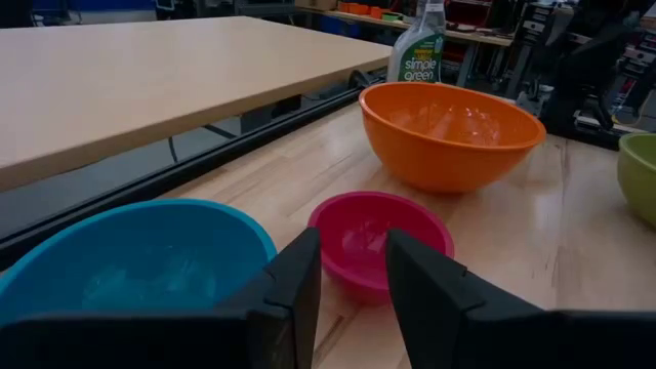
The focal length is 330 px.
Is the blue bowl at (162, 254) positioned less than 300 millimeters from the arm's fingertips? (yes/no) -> yes
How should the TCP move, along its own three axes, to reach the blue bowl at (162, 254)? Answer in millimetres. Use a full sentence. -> In the gripper's own frame, the offset from the fingertips to the blue bowl at (162, 254) is 140 millimeters to the left, 80 millimeters down and 124 millimeters forward.
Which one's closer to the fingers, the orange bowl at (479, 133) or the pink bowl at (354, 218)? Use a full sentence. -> Measured against the orange bowl at (479, 133) and the pink bowl at (354, 218), the gripper tips sit closer to the pink bowl.
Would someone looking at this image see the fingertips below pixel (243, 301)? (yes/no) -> No.
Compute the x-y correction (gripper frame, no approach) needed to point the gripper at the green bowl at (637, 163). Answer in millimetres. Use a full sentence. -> In the gripper's frame, pointing the fingers straight at the green bowl at (637, 163) calls for a shift of 339 millimeters to the right and 46 millimeters down.
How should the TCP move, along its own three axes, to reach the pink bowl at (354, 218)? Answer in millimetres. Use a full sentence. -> In the gripper's frame, the offset from the fingertips to the pink bowl at (354, 218) is 11 millimeters to the right, 79 millimeters down and 189 millimeters forward.
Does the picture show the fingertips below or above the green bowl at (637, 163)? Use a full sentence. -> The fingertips appear below the green bowl at (637, 163) in the picture.
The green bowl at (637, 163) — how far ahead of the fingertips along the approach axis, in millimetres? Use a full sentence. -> Depth-wise, along the approach, the green bowl at (637, 163) lies in front of the fingers by 267 millimeters.
